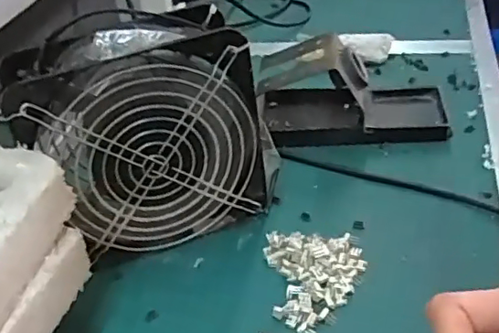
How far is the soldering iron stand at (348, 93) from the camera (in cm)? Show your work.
Edge pixels: (257, 97), (438, 89)
Real size ≈ 15.3 cm
Size in the image = √((438 − 257)² + (97 − 89)²) = 181 px
Focal length ≈ 580 px
Depth = focal length × real size / size in the image = 580 × 15.3 / 181 = 49.0 cm
